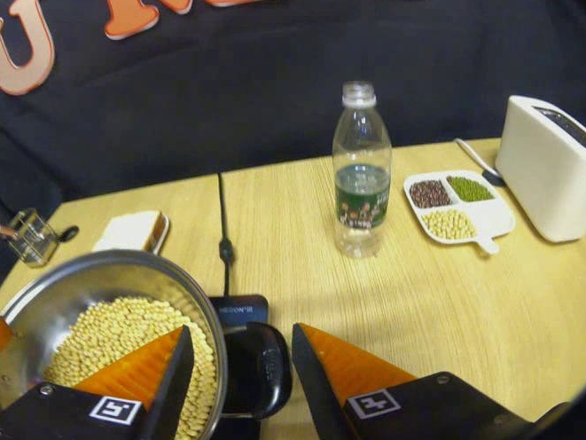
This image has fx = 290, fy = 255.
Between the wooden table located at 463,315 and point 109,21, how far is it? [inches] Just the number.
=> 26.7
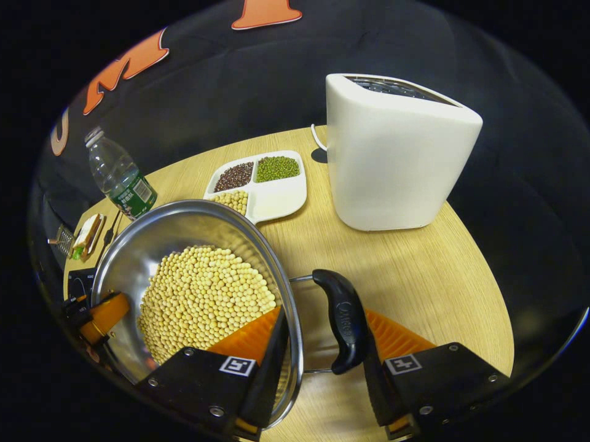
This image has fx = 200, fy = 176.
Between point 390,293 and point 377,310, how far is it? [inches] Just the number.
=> 0.9
